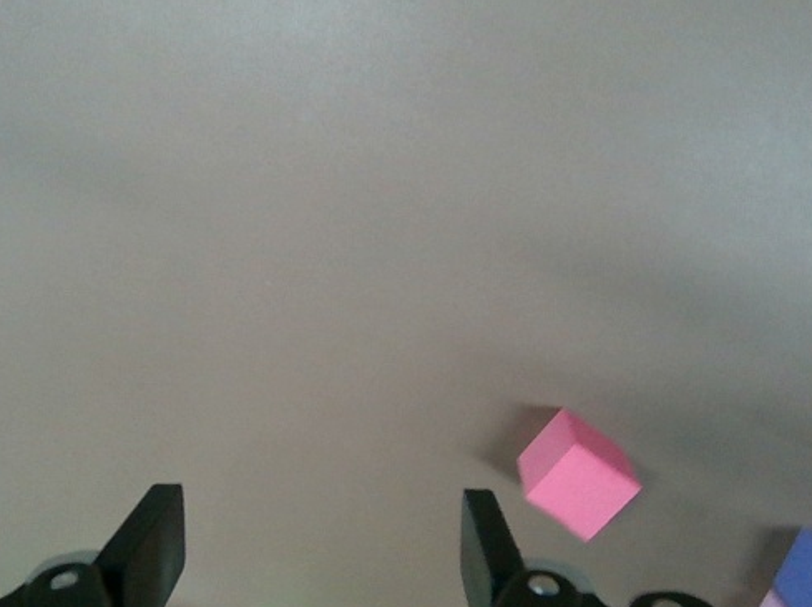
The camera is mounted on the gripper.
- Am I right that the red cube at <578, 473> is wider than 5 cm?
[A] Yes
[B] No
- A
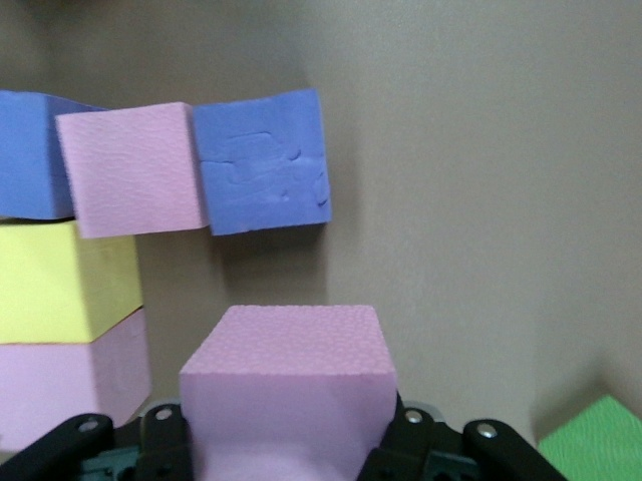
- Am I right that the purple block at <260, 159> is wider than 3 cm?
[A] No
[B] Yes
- B
